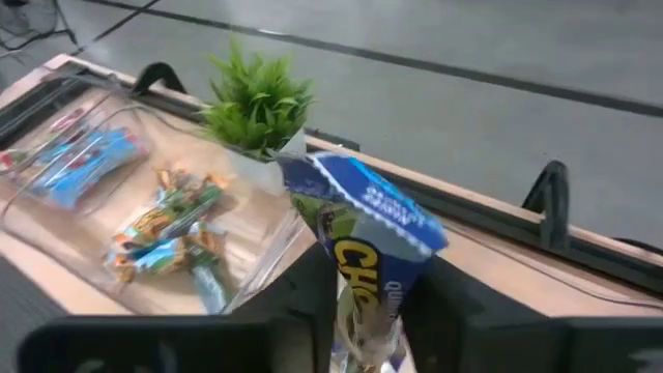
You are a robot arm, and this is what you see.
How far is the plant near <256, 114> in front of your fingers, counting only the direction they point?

~21.7cm.

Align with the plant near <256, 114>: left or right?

Left.

